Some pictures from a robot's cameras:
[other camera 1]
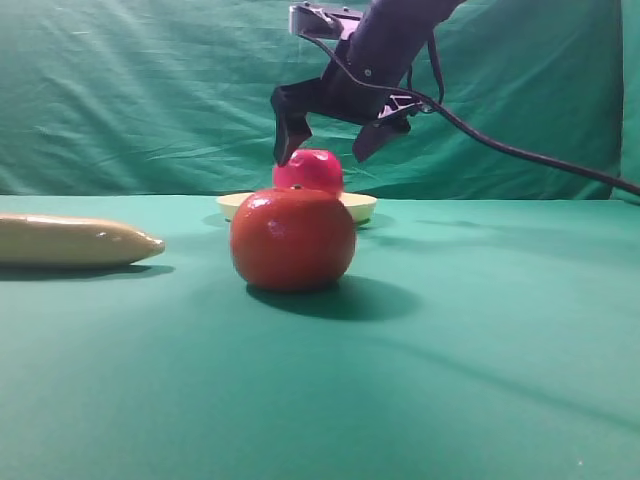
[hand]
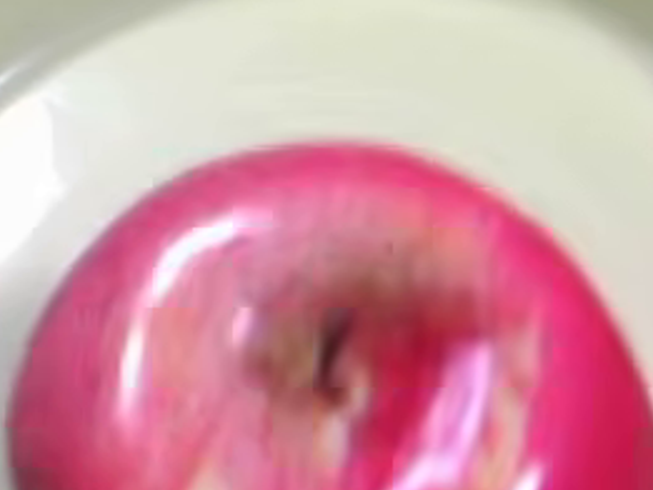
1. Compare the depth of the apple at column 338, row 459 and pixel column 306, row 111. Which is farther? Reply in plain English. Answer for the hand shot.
Seen from the camera, of the apple at column 338, row 459 and pixel column 306, row 111 the further one is pixel column 306, row 111.
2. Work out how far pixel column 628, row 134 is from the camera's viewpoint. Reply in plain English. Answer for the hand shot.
The distance between the lens and pixel column 628, row 134 is 0.220 meters.
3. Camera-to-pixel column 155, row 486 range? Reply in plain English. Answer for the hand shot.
From the lens, pixel column 155, row 486 is about 0.129 meters away.
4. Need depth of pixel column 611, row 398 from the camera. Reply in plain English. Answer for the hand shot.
The distance from the camera to pixel column 611, row 398 comes out to 0.137 meters.
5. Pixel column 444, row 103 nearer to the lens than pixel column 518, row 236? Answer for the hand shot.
no
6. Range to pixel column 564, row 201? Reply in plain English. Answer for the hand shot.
From where the picture was taken, pixel column 564, row 201 is about 0.215 meters away.
